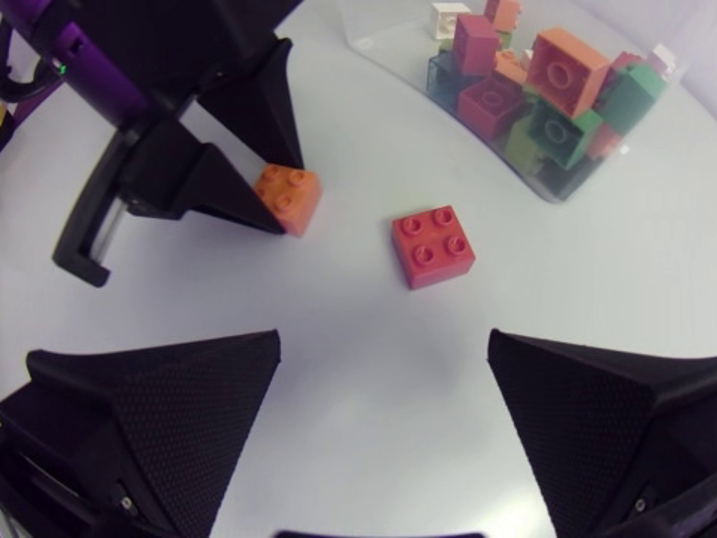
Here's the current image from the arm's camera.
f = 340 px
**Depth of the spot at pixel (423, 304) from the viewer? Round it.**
About 0.16 metres.

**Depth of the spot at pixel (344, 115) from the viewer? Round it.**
About 0.22 metres.

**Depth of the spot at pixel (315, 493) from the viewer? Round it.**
About 0.13 metres.

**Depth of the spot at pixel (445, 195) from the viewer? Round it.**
About 0.19 metres.

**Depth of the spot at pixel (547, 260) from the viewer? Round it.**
About 0.17 metres.

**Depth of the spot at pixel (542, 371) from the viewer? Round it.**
About 0.07 metres.

